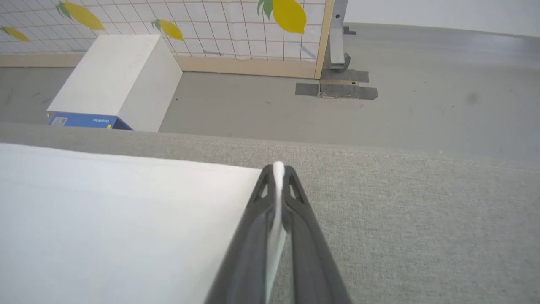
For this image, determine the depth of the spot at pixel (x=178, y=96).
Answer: 68.1 cm
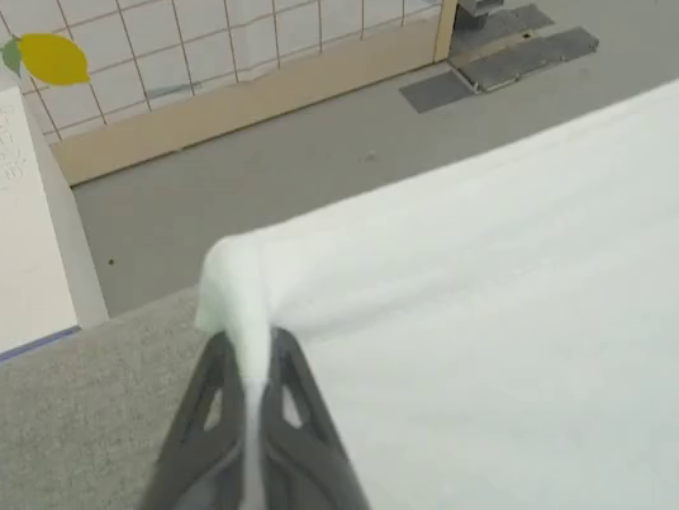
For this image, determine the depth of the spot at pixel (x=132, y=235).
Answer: 62.6 cm
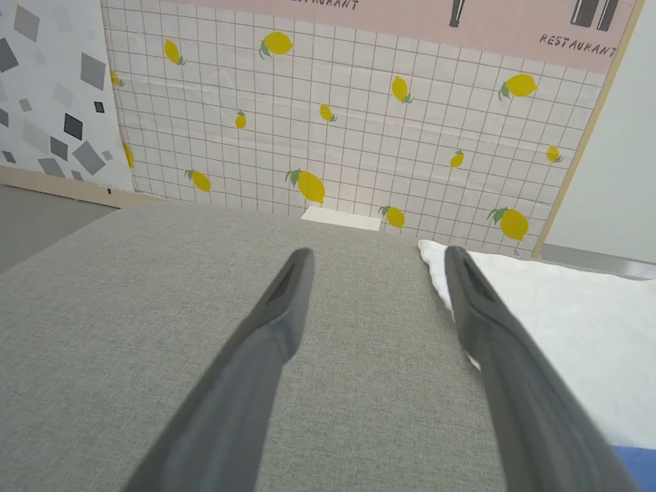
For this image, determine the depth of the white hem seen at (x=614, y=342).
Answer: 28.8 cm
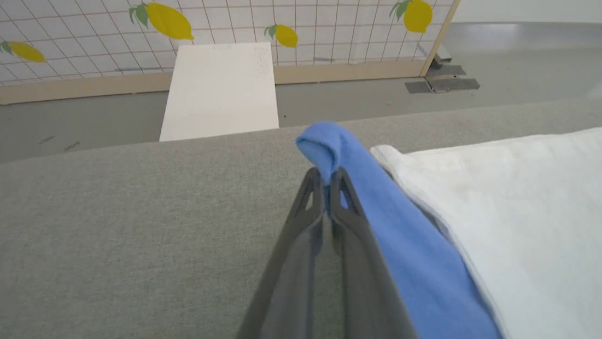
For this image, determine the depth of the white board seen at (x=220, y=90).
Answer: 55.7 cm
